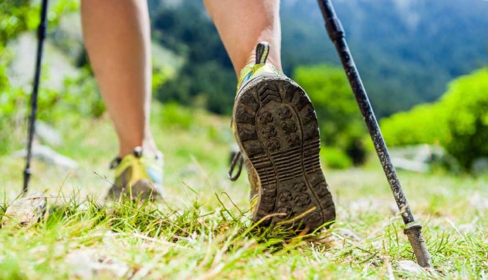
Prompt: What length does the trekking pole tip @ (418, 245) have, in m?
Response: Approximately 0.057 meters.

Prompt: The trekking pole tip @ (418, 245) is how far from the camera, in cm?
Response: Estimated at 66.6 centimeters.

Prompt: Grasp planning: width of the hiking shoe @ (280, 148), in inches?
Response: Around 4.4 inches, I'd say.

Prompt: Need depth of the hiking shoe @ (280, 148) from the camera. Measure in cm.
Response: I'd estimate 70.9 centimeters.

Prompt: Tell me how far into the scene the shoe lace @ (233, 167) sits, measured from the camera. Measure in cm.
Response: The depth is 82.2 centimeters.

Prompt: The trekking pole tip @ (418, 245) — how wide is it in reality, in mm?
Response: Looks like 16 millimeters.

